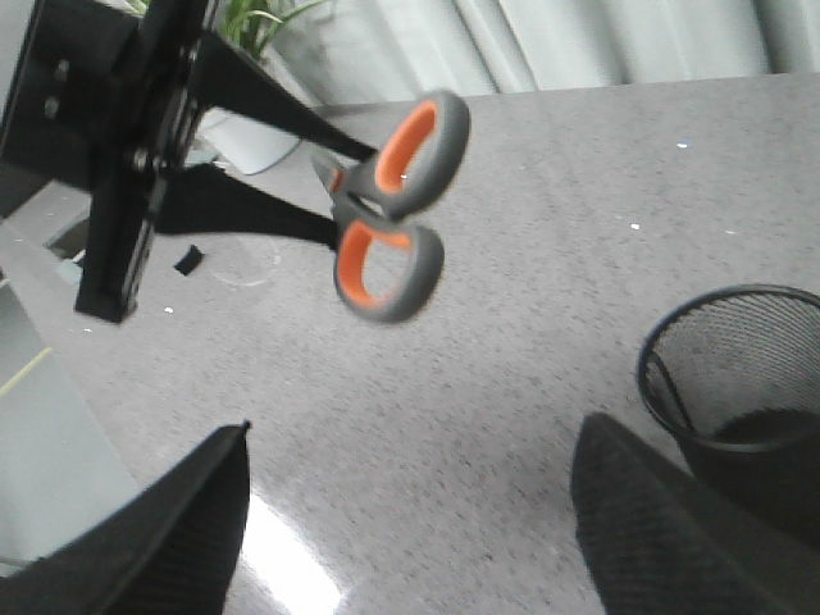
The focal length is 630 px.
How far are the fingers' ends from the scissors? about 10.8 centimetres
